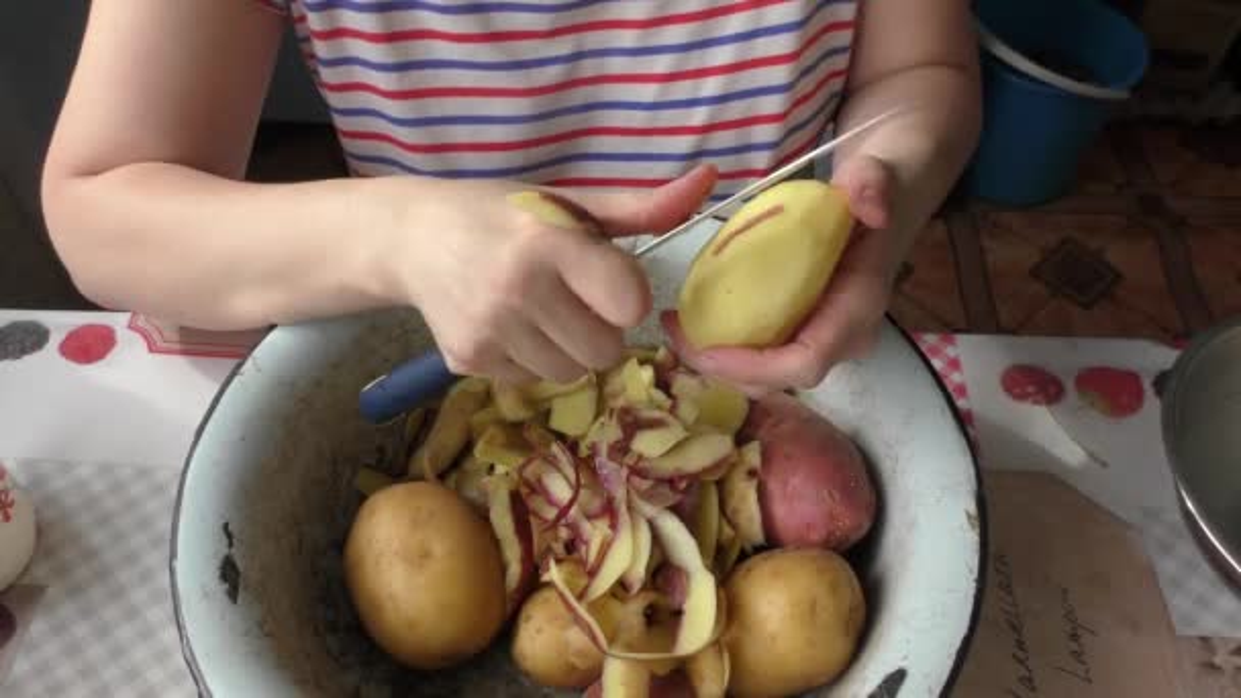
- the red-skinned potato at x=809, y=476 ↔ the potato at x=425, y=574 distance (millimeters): 155
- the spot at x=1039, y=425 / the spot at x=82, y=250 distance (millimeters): 441
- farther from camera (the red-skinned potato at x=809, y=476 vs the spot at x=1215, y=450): spot at x=1215, y=450
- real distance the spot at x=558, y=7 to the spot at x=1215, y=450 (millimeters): 365
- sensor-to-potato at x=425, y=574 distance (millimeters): 596
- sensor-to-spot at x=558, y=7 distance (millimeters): 703
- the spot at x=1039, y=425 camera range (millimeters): 745
